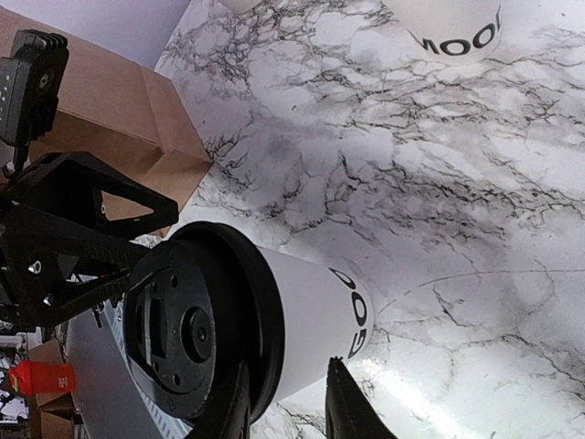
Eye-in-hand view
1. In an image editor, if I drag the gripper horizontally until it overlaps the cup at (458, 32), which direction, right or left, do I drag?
Right.
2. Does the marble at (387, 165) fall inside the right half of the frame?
Yes.
